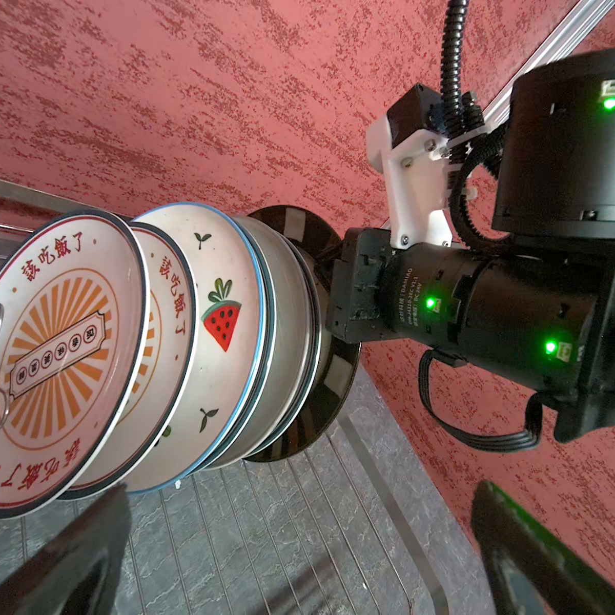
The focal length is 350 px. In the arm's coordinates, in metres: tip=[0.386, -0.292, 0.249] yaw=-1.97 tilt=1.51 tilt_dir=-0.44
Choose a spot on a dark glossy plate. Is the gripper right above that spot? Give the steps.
Dark glossy plate: at (313, 425)
Where the gripper would land: below the image
Error right in the image ~ 0.088 m
Error up in the image ~ 0.138 m
Image right, in the arm's axes = (cos(yaw), sin(yaw)) = (cos(-1.97), sin(-1.97)) = (-0.389, -0.921)
Image up, in the arm's axes = (-sin(yaw), cos(yaw)) = (0.921, -0.389)
Move = error right * image right + error up * image up = 0.088 * (-0.389, -0.921) + 0.138 * (0.921, -0.389) = (0.093, -0.135) m
New position = tip + move = (0.386, -0.292) + (0.093, -0.135) = (0.479, -0.427) m
Distance to move = sqrt(0.093**2 + (-0.135)**2) = 0.164 m
Lined up (within 0.02 m)? 0.164 >= 0.02, so no
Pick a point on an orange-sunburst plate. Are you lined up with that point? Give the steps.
Orange-sunburst plate: at (46, 363)
Where the gripper would land: below the image
Error right in the image ~ -0.098 m
Error up in the image ~ 0.120 m
Image right, in the arm's axes = (cos(yaw), sin(yaw)) = (cos(-1.97), sin(-1.97)) = (-0.389, -0.921)
Image up, in the arm's axes = (-sin(yaw), cos(yaw)) = (0.921, -0.389)
Move = error right * image right + error up * image up = -0.098 * (-0.389, -0.921) + 0.120 * (0.921, -0.389) = (0.149, 0.044) m
New position = tip + move = (0.386, -0.292) + (0.149, 0.044) = (0.535, -0.248) m
Distance to move = sqrt(0.149**2 + 0.044**2) = 0.155 m
Lined up (within 0.02 m)? 0.155 >= 0.02, so no
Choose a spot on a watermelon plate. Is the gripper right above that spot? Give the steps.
Watermelon plate: at (222, 320)
Where the gripper would land: below the image
Error right in the image ~ -0.018 m
Error up in the image ~ 0.152 m
Image right, in the arm's axes = (cos(yaw), sin(yaw)) = (cos(-1.97), sin(-1.97)) = (-0.389, -0.921)
Image up, in the arm's axes = (-sin(yaw), cos(yaw)) = (0.921, -0.389)
Move = error right * image right + error up * image up = -0.018 * (-0.389, -0.921) + 0.152 * (0.921, -0.389) = (0.147, -0.043) m
New position = tip + move = (0.386, -0.292) + (0.147, -0.043) = (0.533, -0.335) m
Distance to move = sqrt(0.147**2 + (-0.043)**2) = 0.153 m
Lined up (within 0.02 m)? 0.153 >= 0.02, so no
